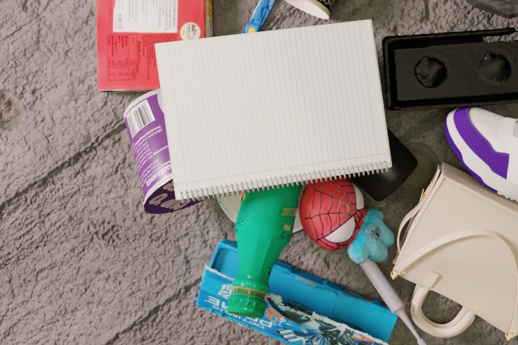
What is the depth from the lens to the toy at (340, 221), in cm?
77.8
